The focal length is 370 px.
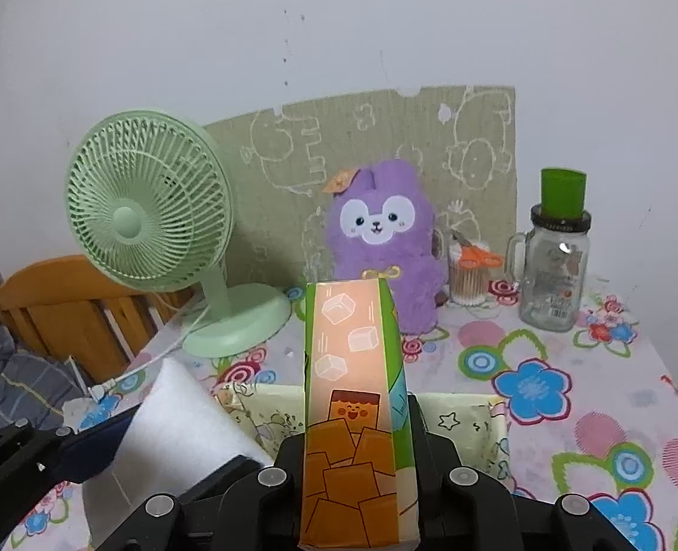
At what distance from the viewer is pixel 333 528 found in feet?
0.19

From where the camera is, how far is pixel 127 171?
310mm

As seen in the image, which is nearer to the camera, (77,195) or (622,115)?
(77,195)

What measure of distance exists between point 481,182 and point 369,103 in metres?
0.18

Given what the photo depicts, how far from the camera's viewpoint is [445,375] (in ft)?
1.16

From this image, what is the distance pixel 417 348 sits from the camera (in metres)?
0.40

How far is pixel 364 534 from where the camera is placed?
5.7 centimetres

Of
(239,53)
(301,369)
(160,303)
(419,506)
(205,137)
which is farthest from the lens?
(160,303)

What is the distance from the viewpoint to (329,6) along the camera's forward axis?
39.1cm

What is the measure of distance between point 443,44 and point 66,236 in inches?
31.94

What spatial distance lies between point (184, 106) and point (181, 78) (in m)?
0.05

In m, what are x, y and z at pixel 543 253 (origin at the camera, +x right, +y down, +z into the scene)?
(0.220, -0.029, 0.353)

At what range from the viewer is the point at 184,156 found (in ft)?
1.04

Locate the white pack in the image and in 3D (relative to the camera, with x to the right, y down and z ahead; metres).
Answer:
(178, 431), at (-0.059, 0.054, 0.114)

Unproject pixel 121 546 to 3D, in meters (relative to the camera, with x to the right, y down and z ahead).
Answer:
(-0.045, 0.051, 0.047)

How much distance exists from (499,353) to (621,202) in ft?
1.02

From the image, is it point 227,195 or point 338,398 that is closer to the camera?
point 338,398

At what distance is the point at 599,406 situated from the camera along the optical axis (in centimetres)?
26.4

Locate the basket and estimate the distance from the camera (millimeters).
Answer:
[463, 413], 203 millimeters
